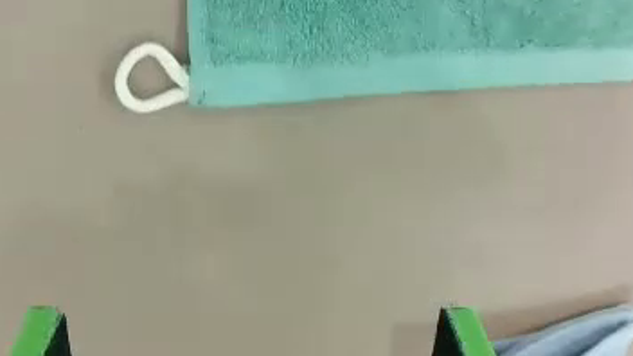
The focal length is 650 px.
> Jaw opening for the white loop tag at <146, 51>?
about 2.7 cm
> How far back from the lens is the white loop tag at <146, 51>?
about 25.4 cm
